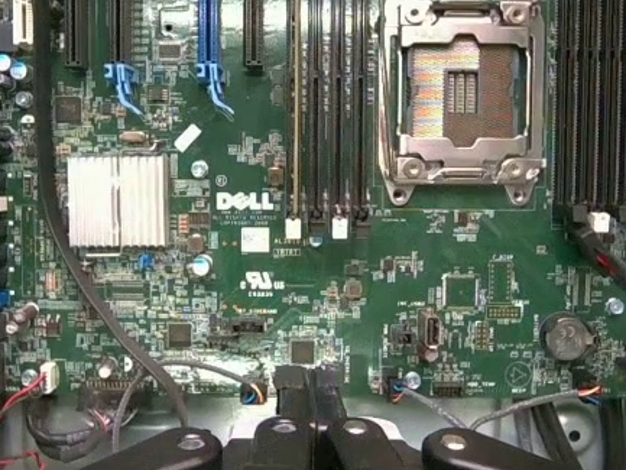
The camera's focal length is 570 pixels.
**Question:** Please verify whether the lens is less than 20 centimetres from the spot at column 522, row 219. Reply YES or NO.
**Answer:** NO

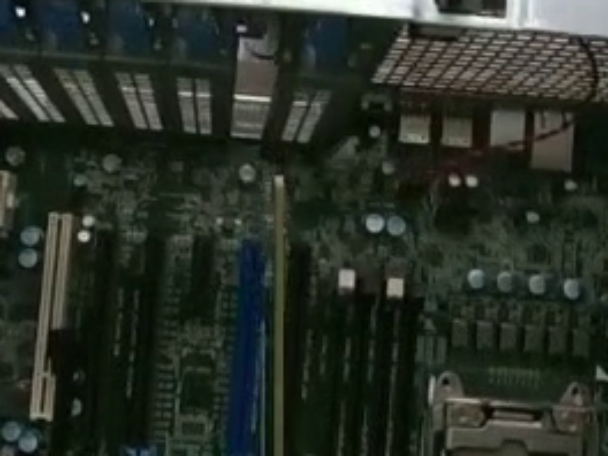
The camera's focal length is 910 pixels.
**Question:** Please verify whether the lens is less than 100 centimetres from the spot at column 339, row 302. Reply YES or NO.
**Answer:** YES

